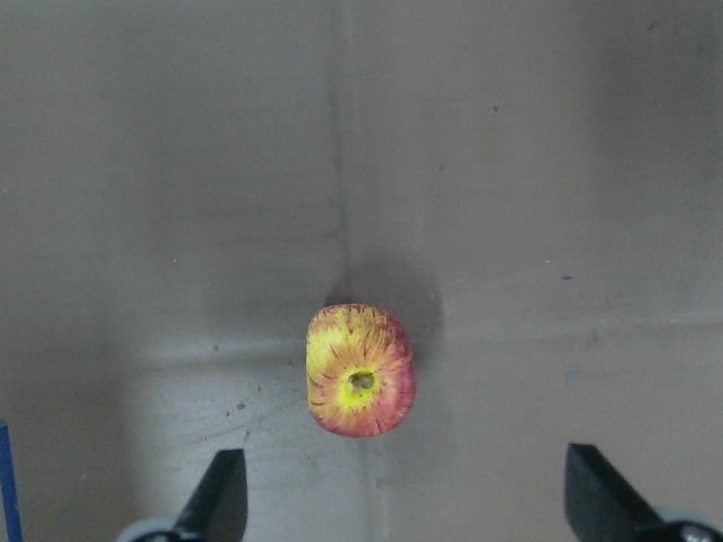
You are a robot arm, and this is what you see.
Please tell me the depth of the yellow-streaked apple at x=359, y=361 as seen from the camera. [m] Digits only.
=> 0.254
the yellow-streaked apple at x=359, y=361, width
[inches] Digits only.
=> 2.1
